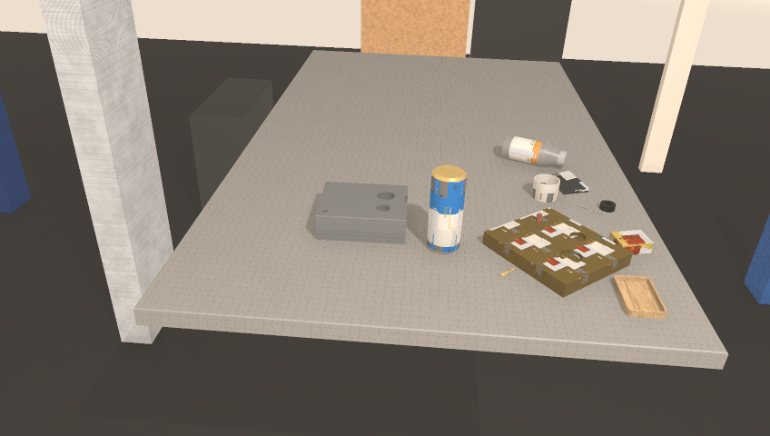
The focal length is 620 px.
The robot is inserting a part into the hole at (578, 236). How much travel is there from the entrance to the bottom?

7 mm

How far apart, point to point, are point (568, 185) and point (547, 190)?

90 mm

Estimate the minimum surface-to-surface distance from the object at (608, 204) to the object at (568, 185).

53 mm

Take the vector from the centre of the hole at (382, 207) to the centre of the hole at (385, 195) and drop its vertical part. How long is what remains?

43 mm

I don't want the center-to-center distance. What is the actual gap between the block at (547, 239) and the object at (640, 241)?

9 mm

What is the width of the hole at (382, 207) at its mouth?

23 mm

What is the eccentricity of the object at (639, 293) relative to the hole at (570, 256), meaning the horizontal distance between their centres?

110 mm

